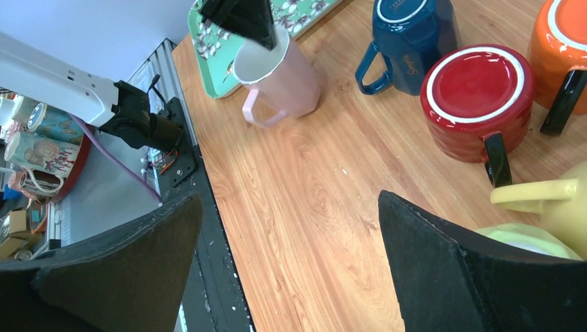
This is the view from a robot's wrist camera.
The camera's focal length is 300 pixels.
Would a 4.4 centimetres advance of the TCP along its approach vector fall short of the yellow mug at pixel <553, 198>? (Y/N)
N
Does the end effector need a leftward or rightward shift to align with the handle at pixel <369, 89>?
Right
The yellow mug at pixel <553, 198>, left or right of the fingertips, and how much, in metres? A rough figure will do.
Right 0.19 metres
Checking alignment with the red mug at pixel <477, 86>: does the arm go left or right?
Right
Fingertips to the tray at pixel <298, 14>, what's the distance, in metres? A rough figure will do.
0.44 metres
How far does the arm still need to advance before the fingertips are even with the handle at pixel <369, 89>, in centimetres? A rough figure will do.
23 centimetres
